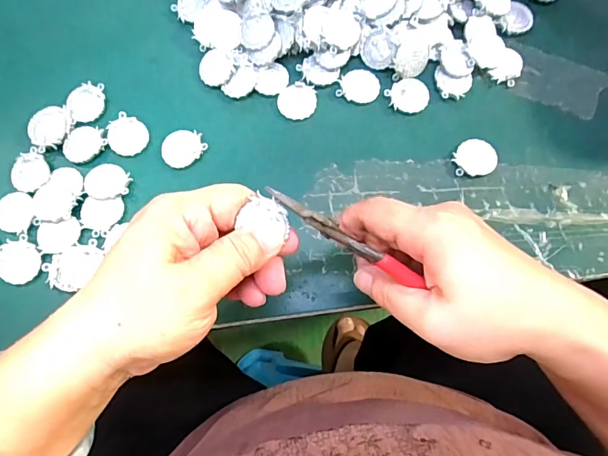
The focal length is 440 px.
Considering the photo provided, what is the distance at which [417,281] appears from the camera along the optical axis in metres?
0.223

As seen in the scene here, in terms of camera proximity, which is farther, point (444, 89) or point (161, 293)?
point (444, 89)

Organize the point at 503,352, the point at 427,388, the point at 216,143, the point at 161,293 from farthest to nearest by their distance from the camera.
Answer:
the point at 427,388, the point at 216,143, the point at 503,352, the point at 161,293

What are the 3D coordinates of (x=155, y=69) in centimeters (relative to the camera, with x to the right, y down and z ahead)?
(-11.4, -12.1, 33.7)

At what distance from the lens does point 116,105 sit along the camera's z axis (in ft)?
1.056

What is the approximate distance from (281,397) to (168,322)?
0.675ft

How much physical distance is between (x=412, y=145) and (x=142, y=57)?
21.6 centimetres

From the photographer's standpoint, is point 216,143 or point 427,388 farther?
point 427,388

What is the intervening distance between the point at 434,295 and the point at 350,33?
211 mm

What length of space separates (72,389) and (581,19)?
0.425m

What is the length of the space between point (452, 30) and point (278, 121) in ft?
0.485

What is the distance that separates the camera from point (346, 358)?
709mm

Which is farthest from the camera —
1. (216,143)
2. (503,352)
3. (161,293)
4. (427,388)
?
(427,388)

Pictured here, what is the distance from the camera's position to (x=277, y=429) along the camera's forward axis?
0.968 ft

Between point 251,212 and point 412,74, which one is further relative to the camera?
point 412,74

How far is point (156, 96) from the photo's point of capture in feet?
1.074

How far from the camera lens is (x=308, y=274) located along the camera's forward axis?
294mm

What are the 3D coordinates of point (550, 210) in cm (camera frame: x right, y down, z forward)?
(17.0, -1.2, 30.7)

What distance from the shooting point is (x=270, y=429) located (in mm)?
297

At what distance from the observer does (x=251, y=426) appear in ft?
1.005

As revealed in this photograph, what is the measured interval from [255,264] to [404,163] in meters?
0.156

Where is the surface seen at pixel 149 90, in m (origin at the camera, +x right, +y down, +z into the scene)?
(-0.115, -0.102, 0.329)

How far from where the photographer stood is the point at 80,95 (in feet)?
1.058
